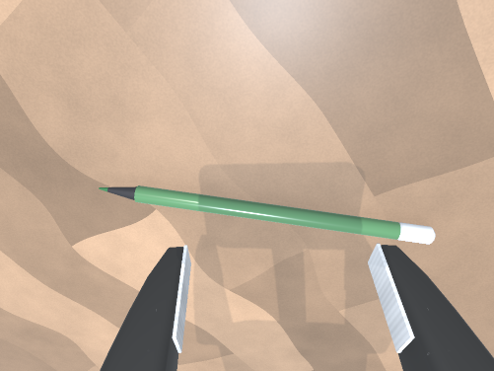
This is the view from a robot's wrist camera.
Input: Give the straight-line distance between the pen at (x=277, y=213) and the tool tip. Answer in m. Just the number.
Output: 0.029
